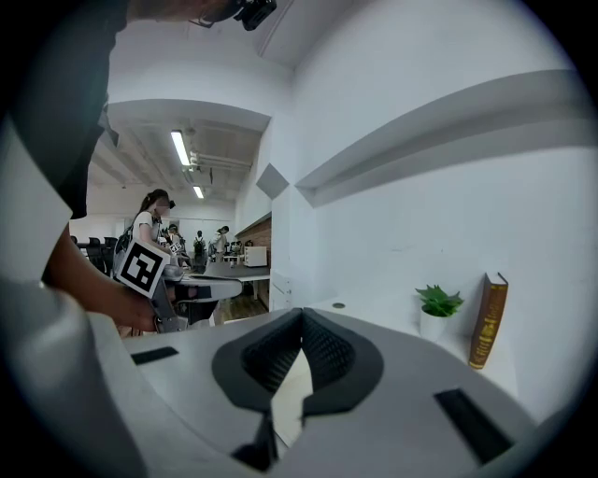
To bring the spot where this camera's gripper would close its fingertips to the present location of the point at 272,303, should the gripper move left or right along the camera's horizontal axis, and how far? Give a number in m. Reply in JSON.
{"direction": "left", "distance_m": 0.250}

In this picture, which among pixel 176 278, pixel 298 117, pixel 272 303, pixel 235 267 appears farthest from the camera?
pixel 235 267

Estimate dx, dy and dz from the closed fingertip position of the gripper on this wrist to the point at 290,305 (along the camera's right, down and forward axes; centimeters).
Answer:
(-6.9, 40.3, 78.3)

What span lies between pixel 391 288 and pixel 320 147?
30.57 inches

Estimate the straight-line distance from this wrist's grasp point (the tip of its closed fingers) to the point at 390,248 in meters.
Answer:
0.570

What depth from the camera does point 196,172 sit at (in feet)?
9.796

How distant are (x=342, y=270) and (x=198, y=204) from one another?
532.6cm

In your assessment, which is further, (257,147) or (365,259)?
(257,147)

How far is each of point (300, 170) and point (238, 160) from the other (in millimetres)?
2653

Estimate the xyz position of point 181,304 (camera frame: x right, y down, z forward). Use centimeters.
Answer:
(-19.2, 10.8, 17.3)

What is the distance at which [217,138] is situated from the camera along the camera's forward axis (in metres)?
2.143

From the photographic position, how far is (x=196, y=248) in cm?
407.5

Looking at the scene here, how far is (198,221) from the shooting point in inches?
165.92

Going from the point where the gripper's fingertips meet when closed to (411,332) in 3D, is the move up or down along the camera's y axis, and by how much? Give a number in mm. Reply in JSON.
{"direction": "down", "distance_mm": 280}

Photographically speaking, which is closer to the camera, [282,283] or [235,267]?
[282,283]

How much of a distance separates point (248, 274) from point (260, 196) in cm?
115.3

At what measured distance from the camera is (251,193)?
2540 mm

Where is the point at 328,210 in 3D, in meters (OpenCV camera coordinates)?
(0.172, -0.174, 0.878)

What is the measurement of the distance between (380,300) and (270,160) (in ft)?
3.416

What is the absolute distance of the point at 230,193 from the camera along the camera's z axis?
179.58 inches

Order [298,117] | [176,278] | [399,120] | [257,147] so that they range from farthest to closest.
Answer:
[257,147] → [298,117] → [399,120] → [176,278]

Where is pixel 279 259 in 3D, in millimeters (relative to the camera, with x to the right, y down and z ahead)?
(-166, 164, 1067)

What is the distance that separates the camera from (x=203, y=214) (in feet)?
14.113

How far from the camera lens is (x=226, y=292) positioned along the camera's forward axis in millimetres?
211

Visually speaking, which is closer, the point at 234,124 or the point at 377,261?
the point at 377,261

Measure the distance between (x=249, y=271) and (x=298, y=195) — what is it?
1.125 m

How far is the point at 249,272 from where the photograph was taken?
1.554 meters
